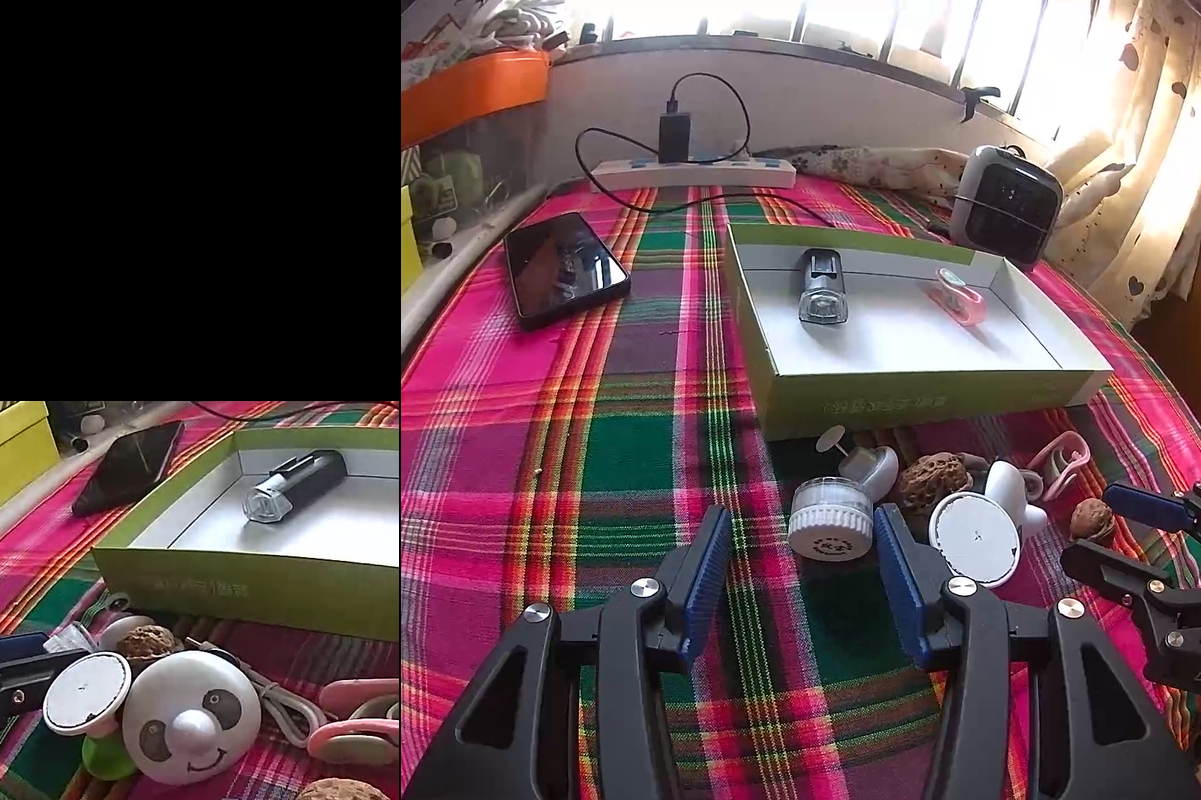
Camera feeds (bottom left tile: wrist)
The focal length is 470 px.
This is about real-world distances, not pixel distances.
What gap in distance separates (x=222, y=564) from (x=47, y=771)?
0.107 metres

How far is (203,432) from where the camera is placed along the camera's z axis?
17.59 inches

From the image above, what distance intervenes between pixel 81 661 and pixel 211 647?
48 mm

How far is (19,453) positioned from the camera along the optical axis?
1.662 feet

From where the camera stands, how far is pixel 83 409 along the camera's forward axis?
2.075 ft

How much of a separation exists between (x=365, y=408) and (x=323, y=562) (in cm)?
32.3

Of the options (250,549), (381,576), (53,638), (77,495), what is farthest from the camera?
(77,495)

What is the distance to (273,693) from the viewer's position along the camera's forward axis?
5.98 inches

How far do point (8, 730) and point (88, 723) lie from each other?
8.6cm

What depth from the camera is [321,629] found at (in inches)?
6.97

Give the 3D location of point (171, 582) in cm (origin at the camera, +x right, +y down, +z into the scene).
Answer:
(-1.3, -0.8, 20.5)

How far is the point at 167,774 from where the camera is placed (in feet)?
0.459

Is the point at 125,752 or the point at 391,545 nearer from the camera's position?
the point at 125,752

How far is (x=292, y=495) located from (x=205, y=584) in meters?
0.089

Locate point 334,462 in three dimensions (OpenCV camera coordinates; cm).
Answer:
(7.6, -8.5, 26.5)

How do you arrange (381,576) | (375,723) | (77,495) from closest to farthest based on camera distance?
(375,723)
(381,576)
(77,495)

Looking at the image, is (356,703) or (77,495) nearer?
(356,703)

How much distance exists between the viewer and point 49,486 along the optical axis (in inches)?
19.03

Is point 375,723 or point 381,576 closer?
point 375,723

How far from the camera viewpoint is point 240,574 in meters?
0.181

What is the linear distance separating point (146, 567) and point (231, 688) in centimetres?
8.5

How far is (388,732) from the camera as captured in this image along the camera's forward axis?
117 mm

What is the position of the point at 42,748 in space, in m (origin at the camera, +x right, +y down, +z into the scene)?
(-0.070, 0.057, 0.183)
